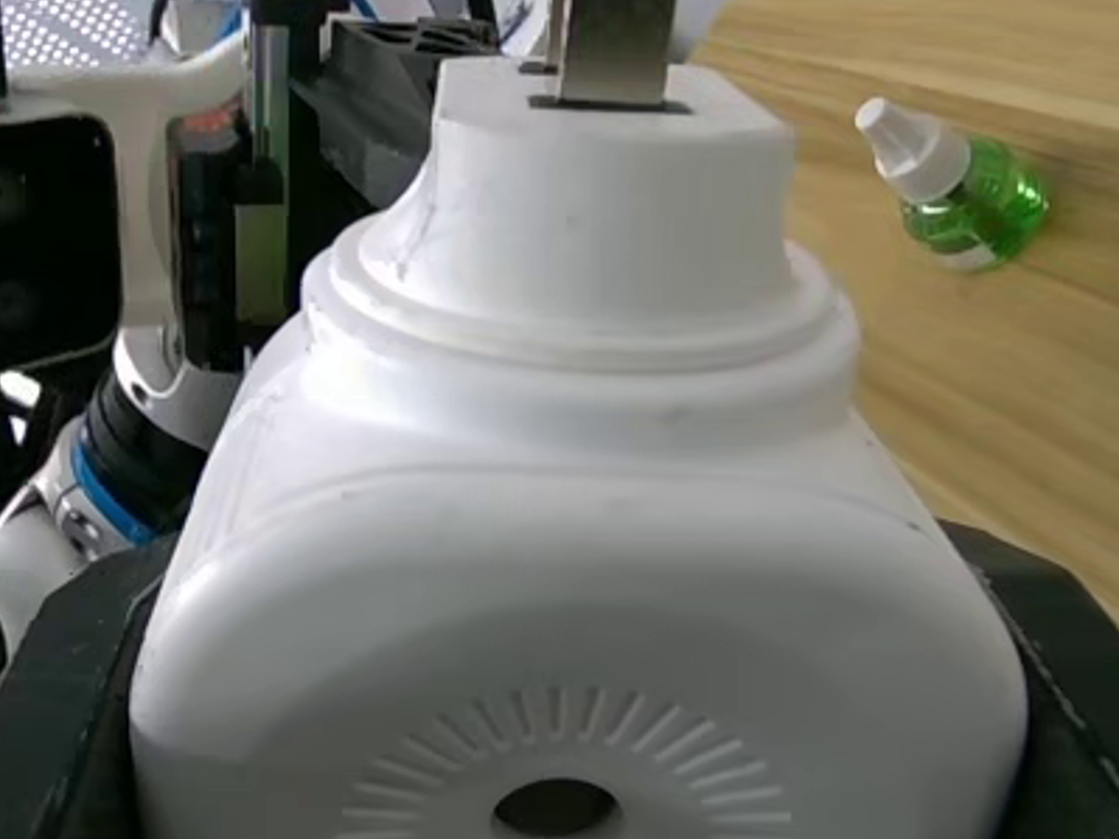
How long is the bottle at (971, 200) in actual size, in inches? 3.1 in
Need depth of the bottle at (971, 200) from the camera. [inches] 15.3 in
